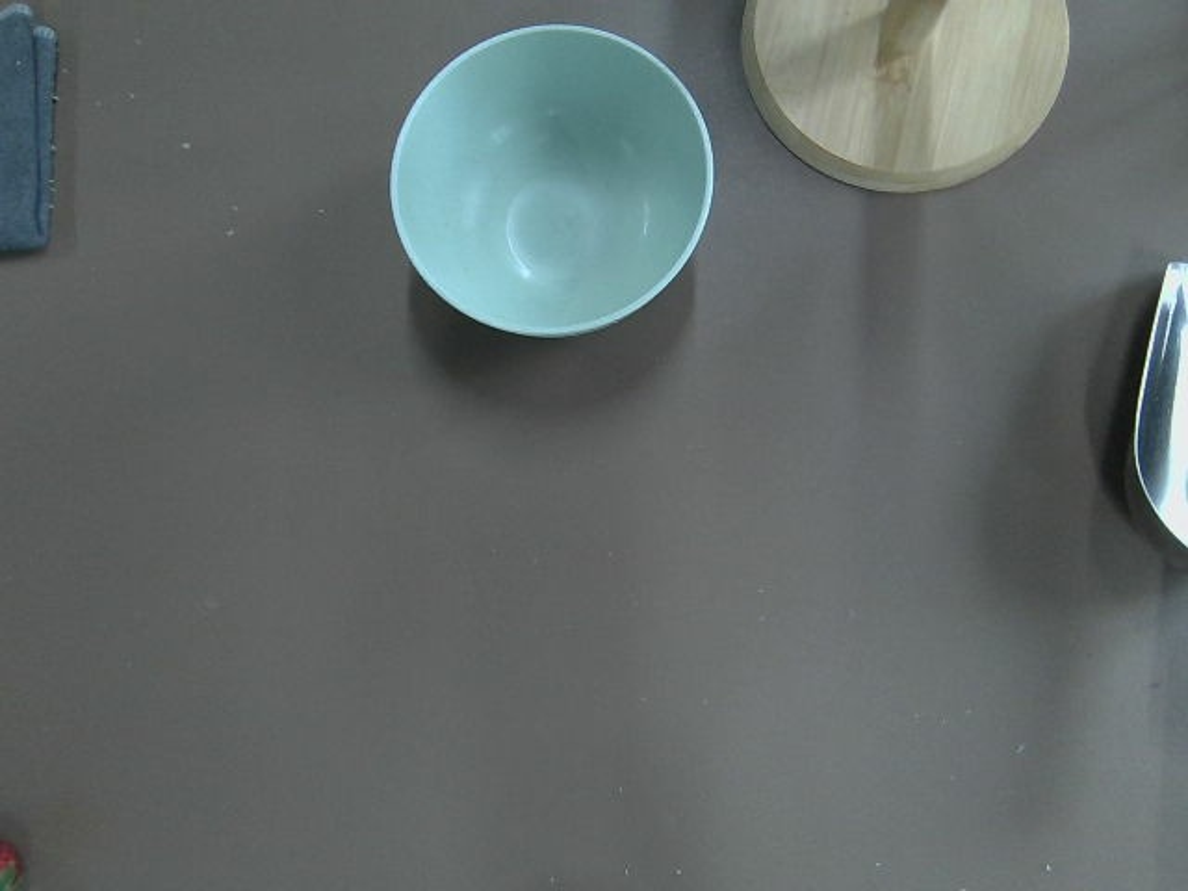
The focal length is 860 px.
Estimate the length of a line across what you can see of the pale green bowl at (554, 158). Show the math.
True size: about 13.3 cm
Edge pixels: (439, 292), (664, 67)
Size in the image = sqrt((664 - 439)^2 + (292 - 67)^2) = 318 px
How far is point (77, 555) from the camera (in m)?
0.409
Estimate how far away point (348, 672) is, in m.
0.393
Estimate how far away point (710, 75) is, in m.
0.417
